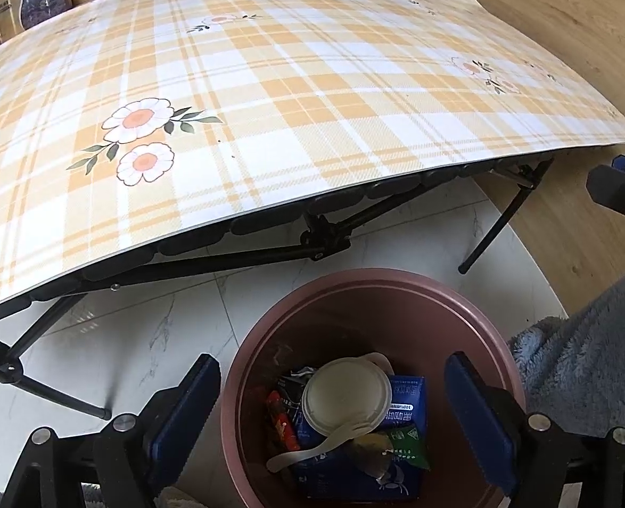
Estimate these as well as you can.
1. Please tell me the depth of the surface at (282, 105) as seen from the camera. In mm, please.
The surface at (282, 105) is at a depth of 154 millimetres.
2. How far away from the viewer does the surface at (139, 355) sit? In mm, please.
The surface at (139, 355) is at a depth of 537 millimetres.
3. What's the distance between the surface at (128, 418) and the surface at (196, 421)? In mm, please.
The distance separating the surface at (128, 418) and the surface at (196, 421) is roughly 21 millimetres.
